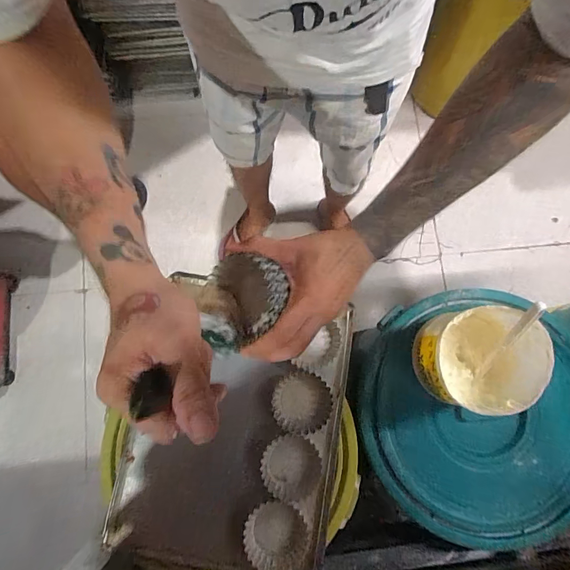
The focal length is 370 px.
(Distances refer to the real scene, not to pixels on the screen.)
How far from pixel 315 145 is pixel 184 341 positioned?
1.163 meters

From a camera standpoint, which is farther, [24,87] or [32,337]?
[32,337]

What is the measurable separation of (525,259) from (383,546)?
39.89 inches

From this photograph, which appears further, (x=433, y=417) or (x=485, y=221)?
(x=485, y=221)

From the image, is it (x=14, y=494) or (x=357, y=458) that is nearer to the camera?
(x=357, y=458)

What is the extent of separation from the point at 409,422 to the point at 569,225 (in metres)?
1.104

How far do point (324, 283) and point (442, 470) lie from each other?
47.8cm

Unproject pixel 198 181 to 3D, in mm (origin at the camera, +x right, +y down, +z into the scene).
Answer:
(-297, -354, 1278)

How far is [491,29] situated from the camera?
3.575 feet

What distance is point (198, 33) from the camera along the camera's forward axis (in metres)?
0.542

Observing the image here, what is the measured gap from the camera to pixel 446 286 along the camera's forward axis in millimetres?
1209

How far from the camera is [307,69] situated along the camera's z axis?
0.544 meters

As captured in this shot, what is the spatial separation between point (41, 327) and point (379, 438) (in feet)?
3.539

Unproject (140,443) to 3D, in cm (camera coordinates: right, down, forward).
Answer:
(-23.5, 25.8, 60.7)

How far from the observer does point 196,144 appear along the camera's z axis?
4.252 feet

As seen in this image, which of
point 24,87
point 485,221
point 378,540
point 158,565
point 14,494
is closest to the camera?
point 24,87

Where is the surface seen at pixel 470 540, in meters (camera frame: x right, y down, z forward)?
(0.303, 0.417, 0.608)

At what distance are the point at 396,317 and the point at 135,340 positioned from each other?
1.829ft

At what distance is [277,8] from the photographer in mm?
332

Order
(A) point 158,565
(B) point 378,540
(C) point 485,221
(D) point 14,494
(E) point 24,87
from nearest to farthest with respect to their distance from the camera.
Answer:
(E) point 24,87, (A) point 158,565, (B) point 378,540, (D) point 14,494, (C) point 485,221

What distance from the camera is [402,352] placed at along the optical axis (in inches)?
26.89

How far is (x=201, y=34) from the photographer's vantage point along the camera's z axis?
1.782ft

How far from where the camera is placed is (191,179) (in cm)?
127.6
